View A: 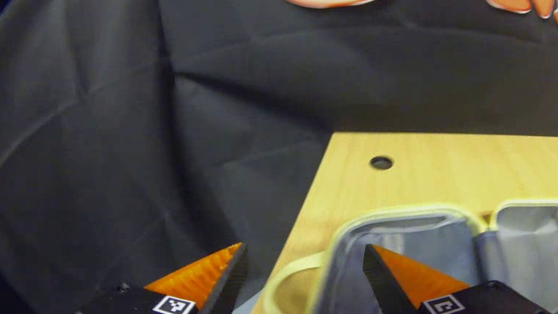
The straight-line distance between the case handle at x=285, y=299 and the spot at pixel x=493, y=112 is 651 mm.
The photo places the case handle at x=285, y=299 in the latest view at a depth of 258 mm.
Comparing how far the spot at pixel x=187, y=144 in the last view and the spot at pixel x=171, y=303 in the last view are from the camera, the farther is the spot at pixel x=187, y=144 in the last view.
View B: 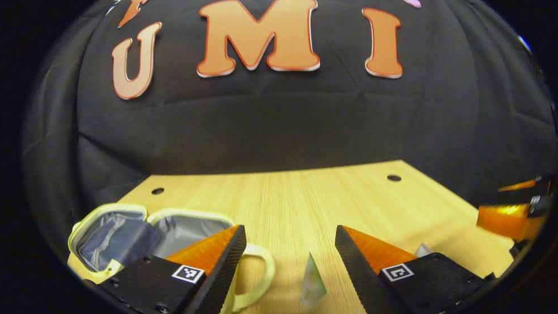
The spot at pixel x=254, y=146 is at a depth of 633 mm.
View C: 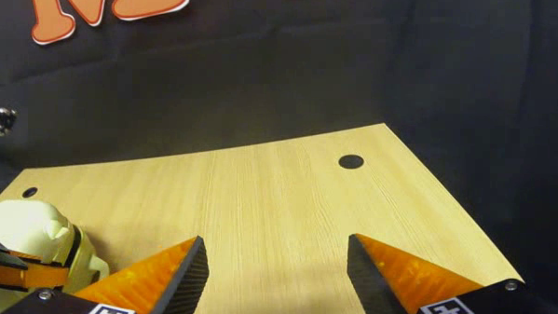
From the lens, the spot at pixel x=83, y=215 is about 527 mm away.
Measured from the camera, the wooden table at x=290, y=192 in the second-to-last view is 557 mm away.
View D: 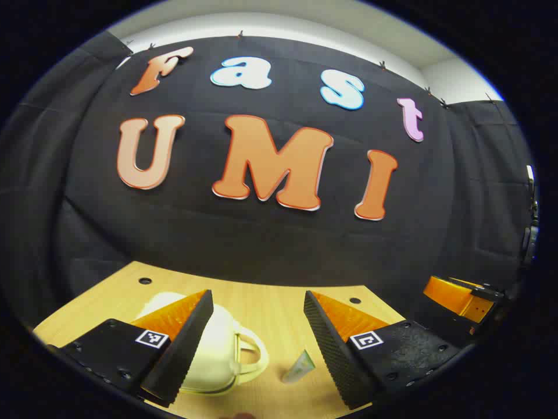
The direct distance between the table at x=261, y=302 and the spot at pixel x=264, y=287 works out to 108 mm.
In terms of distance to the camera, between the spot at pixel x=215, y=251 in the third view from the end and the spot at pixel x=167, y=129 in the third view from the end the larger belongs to the spot at pixel x=167, y=129 in the third view from the end.
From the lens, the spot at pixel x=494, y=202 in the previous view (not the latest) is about 616 mm away.
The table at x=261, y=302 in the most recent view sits 580 mm from the camera.
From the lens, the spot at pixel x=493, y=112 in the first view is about 391 mm away.
